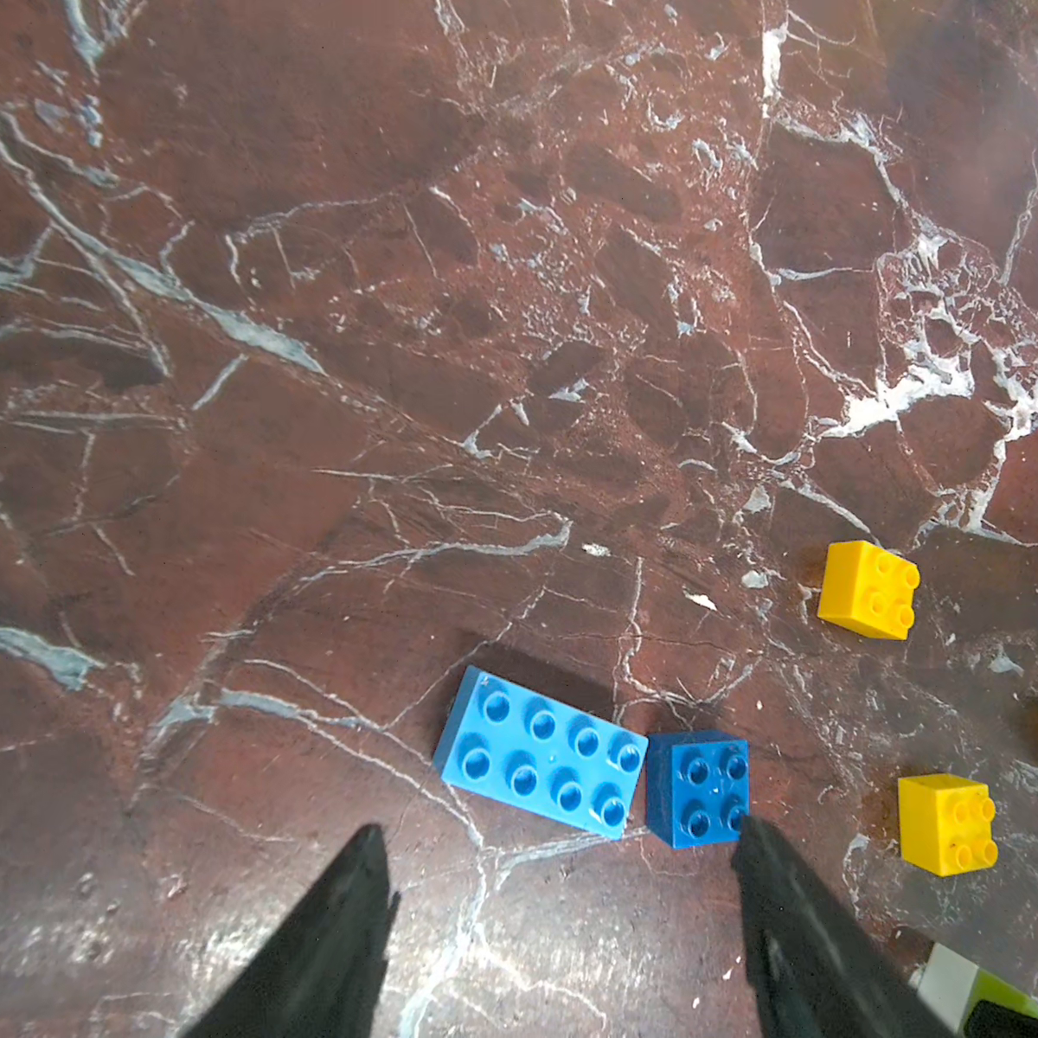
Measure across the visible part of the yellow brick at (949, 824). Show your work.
Physical span ≈ 3.7 cm
Endpoints: (900, 827), (990, 822)
Span in the image = √((990 - 900)² + (827 - 822)²) = 90 px
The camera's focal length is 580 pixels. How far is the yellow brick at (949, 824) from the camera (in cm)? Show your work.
Depth = focal length × physical span / span in the image = 580 × 3.7 / 90 = 23.8 cm
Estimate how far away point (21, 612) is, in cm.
15.6
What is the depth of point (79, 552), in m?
0.16
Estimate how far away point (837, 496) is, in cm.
26.5
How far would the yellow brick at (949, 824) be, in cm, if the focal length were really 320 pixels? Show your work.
Depth = focal length × physical span / span in the image = 320 × 3.7 / 90 = 13.2 cm
